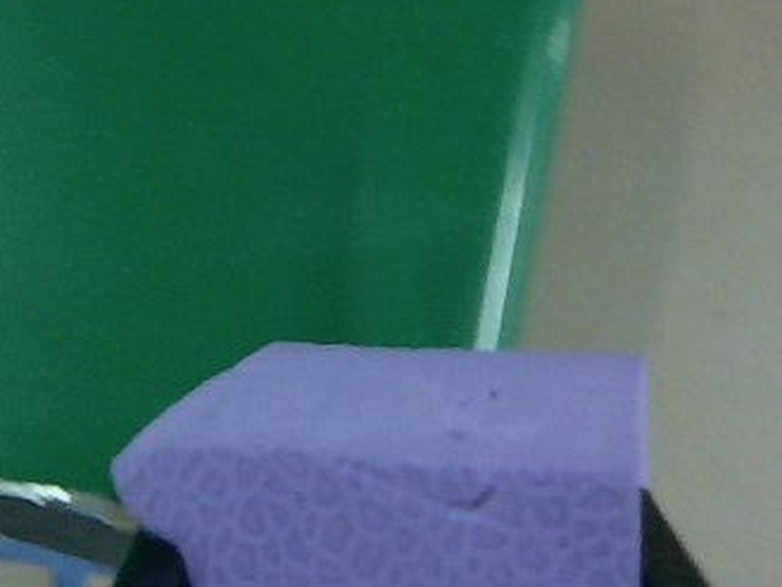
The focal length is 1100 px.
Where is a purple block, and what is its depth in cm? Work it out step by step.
Position in the image: (402, 528)
Edges: (150, 532), (659, 532)
Apparent size = 659 - 150 = 509 px
Actual size ≈ 6.4 cm
Distance = focal length · actual size / apparent size = 1100 · 6.4 / 509 = 13.8 cm
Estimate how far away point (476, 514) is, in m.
0.134
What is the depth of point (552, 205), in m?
0.290
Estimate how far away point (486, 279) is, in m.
0.223
